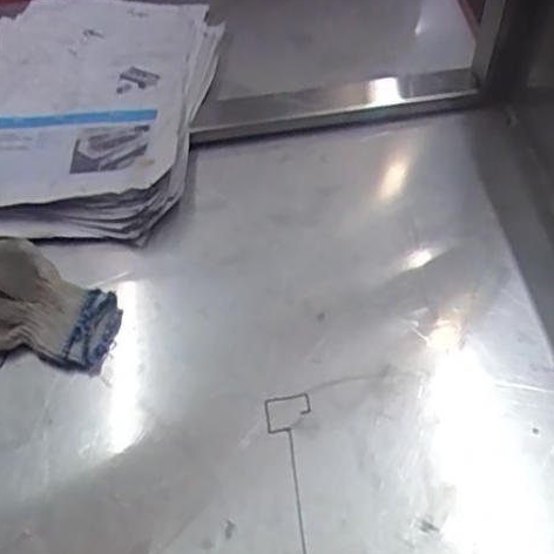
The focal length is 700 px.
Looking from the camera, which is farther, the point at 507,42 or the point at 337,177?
the point at 507,42

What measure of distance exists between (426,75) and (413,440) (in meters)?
0.415

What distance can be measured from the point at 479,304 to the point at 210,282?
23.7 centimetres

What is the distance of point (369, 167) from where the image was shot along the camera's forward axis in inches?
27.28

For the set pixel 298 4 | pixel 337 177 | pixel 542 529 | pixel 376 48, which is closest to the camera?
pixel 542 529

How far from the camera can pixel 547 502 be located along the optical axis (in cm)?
51.3

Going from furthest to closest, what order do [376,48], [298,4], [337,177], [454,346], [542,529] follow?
[298,4]
[376,48]
[337,177]
[454,346]
[542,529]

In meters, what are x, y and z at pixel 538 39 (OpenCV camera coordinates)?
(0.282, -0.256, 0.754)

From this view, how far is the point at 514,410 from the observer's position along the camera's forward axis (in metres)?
0.550

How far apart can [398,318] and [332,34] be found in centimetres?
39.6

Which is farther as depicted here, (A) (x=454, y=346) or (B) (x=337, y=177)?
(B) (x=337, y=177)

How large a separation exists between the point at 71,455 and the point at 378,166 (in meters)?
0.386

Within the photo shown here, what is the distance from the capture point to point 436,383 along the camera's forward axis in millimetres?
569

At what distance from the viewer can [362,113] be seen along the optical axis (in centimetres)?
73.1

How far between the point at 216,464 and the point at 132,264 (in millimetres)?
206

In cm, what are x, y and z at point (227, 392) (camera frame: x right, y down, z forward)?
(-4.0, 9.4, 57.4)

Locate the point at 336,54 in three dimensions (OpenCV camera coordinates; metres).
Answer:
(0.066, -0.249, 0.784)

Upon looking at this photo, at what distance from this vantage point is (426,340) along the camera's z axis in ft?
1.955

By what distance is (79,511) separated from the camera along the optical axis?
52.4 cm

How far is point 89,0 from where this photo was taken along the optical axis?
0.835m

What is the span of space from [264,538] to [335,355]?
15.8 cm

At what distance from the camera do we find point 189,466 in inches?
21.25

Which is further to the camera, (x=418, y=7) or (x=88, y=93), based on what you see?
(x=418, y=7)
